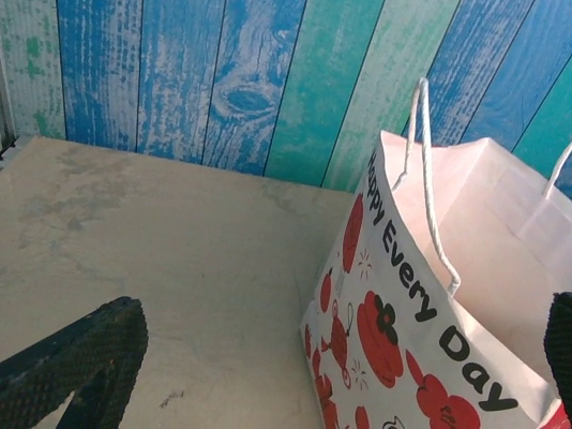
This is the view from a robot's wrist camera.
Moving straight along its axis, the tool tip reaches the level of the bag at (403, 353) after 0.095 metres.
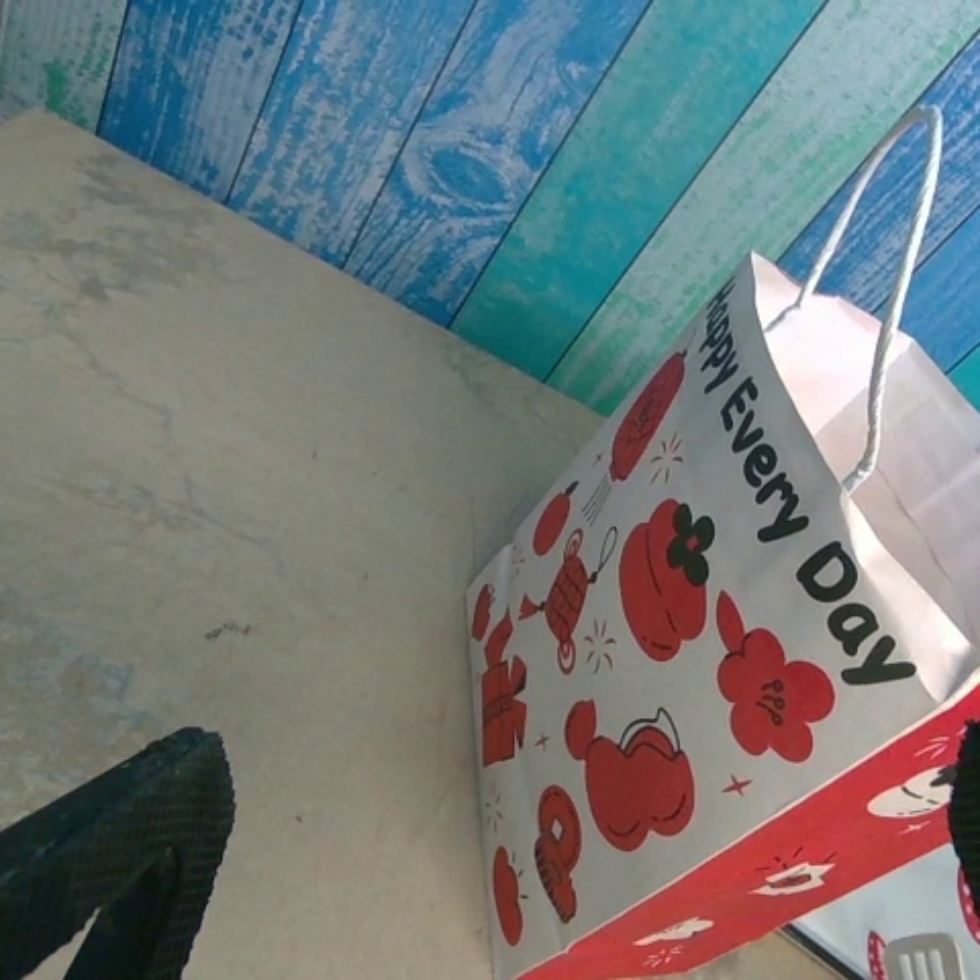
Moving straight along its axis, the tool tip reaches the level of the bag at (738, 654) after 0.133 metres.
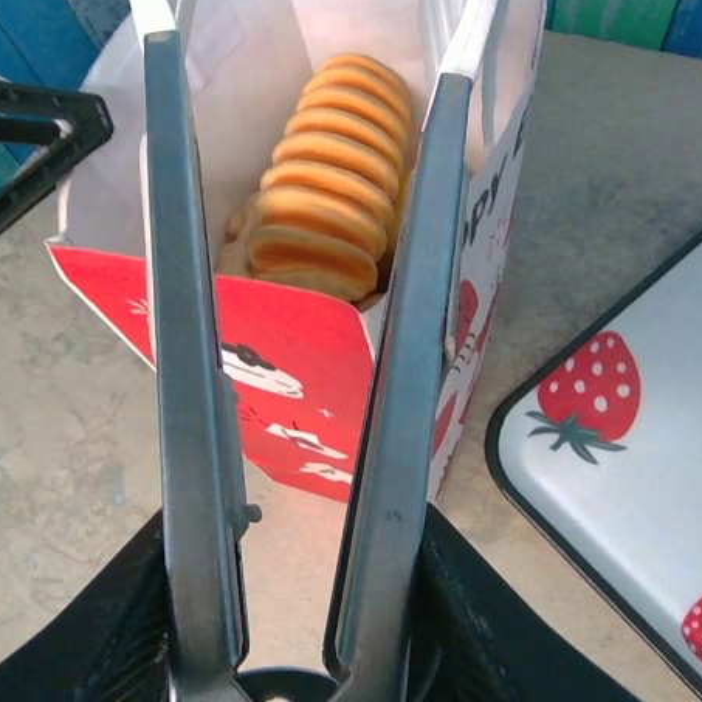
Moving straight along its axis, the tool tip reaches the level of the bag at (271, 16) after 0.266 metres.
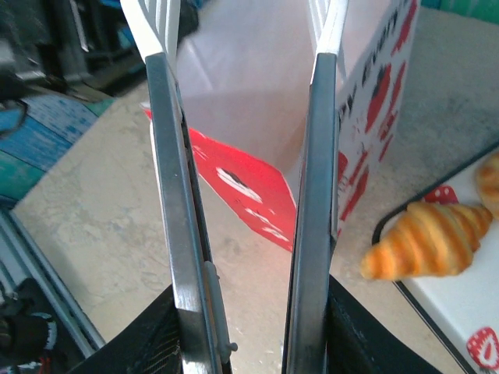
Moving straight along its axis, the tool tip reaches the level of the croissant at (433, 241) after 0.178 metres.
